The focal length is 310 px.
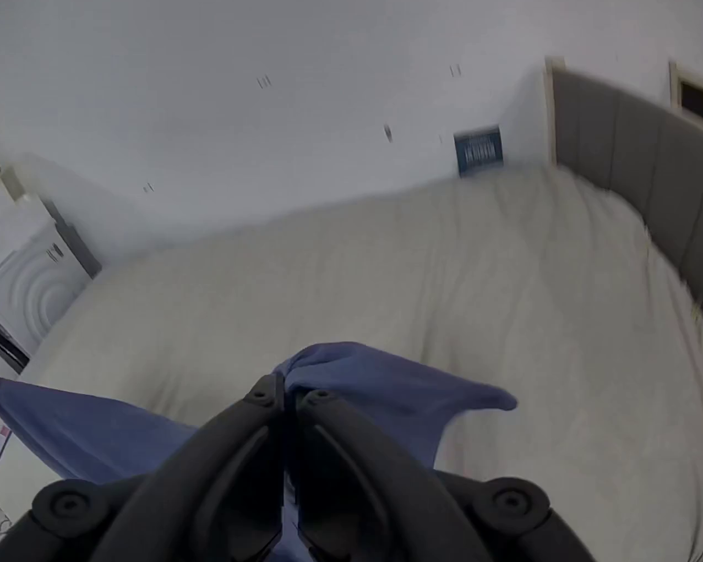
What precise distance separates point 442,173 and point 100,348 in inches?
48.13

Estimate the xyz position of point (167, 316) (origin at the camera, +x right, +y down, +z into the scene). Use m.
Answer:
(-0.497, 0.109, 0.749)

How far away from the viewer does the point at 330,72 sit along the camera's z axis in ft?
2.63

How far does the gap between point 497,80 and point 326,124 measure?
591 millimetres

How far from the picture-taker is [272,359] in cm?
58.3

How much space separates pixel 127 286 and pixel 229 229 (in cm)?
45.6

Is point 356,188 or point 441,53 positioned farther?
point 356,188

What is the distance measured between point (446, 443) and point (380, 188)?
33.35 inches

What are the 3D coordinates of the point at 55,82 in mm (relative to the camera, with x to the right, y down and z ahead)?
(-1156, -795, 668)

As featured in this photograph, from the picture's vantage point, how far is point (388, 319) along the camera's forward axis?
603 millimetres

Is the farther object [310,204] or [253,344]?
[310,204]

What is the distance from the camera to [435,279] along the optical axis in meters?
0.65

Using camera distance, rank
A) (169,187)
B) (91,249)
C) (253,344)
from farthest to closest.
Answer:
(91,249) > (169,187) > (253,344)

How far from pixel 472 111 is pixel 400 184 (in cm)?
35.2

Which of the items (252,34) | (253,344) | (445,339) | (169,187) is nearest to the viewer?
(445,339)

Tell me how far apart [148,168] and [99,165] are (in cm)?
26.7

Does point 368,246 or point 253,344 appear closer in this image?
point 253,344

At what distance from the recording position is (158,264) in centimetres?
100.8

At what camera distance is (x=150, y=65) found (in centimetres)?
72.0

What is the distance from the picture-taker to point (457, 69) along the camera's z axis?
795mm

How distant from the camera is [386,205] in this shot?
0.96 metres

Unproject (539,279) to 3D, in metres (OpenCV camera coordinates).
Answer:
(0.379, 0.006, 0.567)

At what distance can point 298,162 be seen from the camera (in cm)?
98.3
